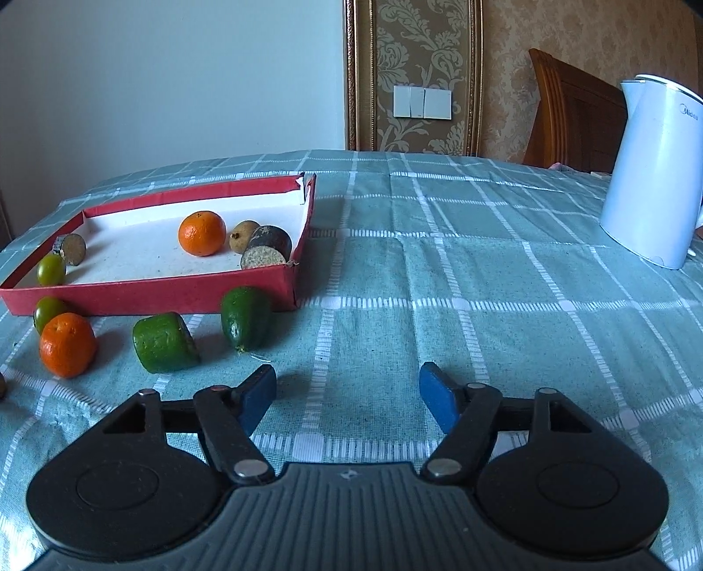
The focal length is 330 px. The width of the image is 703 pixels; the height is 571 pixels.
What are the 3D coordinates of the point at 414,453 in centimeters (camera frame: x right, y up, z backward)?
(2.9, -7.1, -13.1)

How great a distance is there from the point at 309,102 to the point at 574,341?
865mm

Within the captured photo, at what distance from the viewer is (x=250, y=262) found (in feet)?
0.723

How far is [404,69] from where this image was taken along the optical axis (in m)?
0.717

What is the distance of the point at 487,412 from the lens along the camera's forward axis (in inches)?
3.03

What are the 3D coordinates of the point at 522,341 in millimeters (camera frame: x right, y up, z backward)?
(110, -31, -186)

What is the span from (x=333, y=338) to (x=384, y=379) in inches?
1.63

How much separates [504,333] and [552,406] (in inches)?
4.90

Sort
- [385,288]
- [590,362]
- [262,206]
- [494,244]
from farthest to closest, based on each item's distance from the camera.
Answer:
1. [262,206]
2. [494,244]
3. [385,288]
4. [590,362]

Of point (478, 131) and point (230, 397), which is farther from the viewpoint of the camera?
point (478, 131)

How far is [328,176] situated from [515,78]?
86.7cm

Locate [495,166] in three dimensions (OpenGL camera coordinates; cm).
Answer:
(28.0, 24.0, -55.1)

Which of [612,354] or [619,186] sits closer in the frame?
[612,354]

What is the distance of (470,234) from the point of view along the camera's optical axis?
0.308 metres

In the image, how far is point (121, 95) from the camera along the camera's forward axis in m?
0.638

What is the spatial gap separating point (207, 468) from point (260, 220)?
302 millimetres

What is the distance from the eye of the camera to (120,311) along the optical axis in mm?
204

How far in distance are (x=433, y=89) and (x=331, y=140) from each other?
328mm

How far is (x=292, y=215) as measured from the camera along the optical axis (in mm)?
335

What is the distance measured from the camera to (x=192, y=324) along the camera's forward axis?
0.203m

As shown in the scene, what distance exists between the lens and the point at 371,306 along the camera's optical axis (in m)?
0.216

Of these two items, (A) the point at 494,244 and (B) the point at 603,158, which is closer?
(A) the point at 494,244

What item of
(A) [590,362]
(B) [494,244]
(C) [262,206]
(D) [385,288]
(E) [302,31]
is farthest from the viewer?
(E) [302,31]
